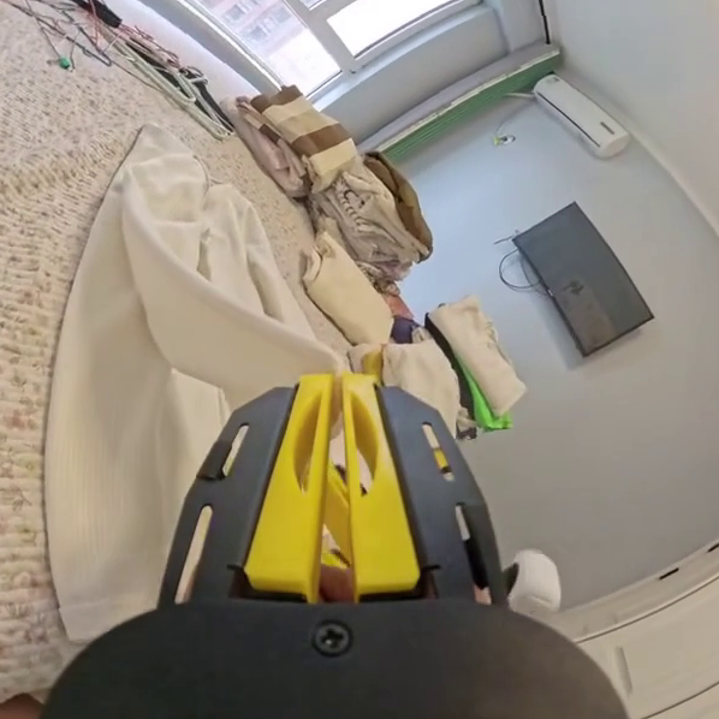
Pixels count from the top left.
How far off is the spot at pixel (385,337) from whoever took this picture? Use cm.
About 94.2 centimeters from the camera.
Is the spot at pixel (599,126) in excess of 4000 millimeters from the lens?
No
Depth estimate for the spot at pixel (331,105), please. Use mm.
2471 millimeters or so.
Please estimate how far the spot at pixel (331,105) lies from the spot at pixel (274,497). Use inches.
Estimated: 129.0 inches.
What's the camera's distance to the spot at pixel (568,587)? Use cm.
Close to 201.2 centimeters.
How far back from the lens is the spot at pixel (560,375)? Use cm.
227.3 centimeters, roughly.
